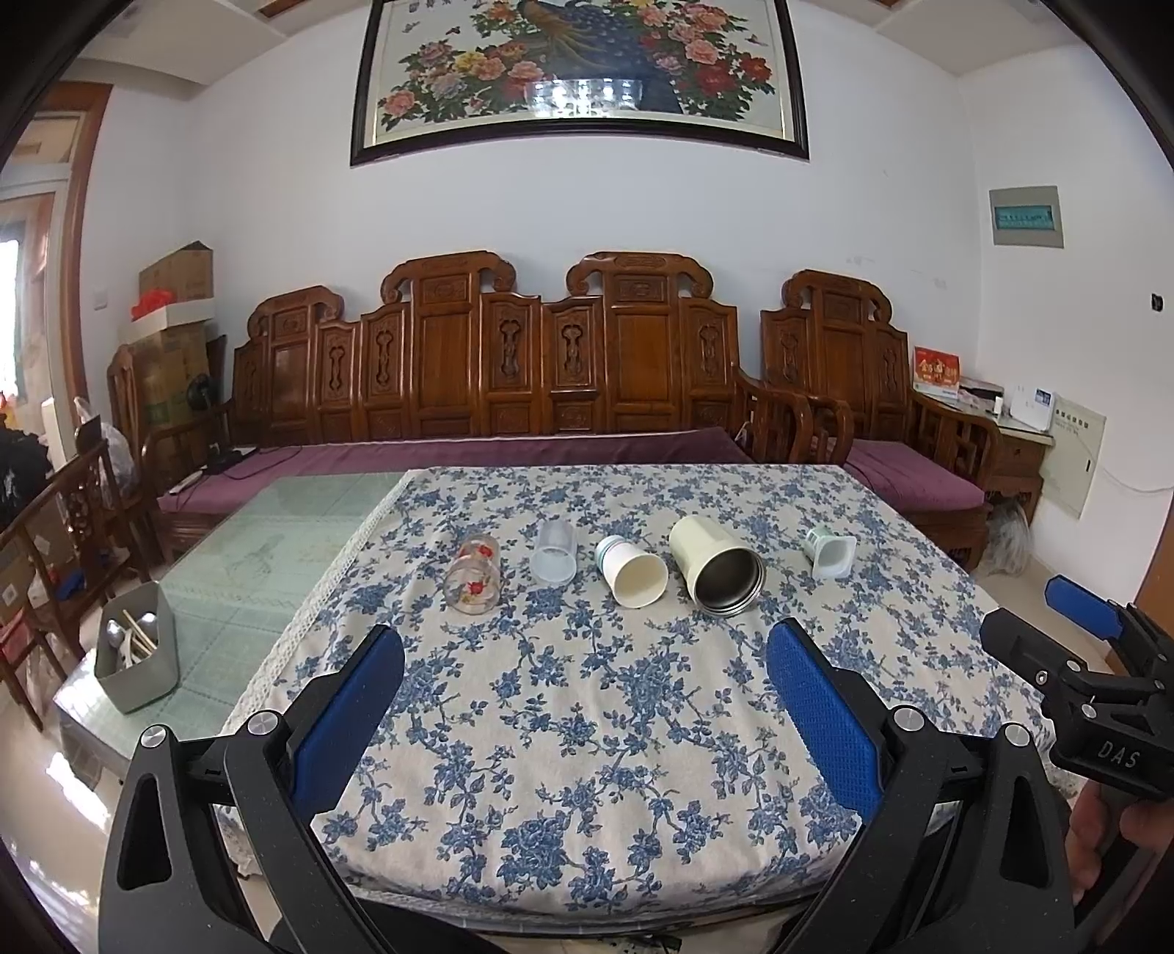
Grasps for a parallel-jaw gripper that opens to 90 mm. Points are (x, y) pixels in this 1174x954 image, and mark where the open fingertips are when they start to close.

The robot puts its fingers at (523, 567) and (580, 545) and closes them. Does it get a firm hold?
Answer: Yes

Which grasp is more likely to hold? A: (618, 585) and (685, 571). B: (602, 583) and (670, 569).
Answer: B

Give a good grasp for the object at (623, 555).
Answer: [[601, 579], [669, 568]]

